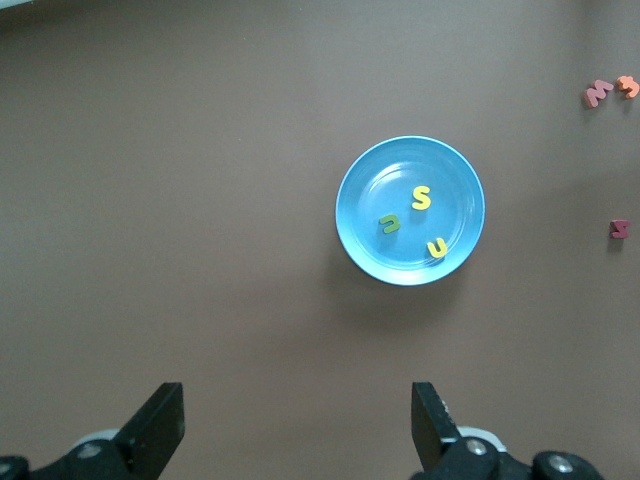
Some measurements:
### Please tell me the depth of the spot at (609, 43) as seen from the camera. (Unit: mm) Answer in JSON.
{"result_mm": 506}

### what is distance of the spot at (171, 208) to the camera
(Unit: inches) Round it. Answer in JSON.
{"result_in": 21}

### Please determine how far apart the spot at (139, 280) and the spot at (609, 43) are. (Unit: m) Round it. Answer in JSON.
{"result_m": 0.71}

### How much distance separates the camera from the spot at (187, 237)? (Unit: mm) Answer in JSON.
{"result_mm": 541}

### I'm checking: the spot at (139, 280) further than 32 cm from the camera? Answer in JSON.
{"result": true}

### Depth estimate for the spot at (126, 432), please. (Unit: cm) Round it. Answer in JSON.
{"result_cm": 12}

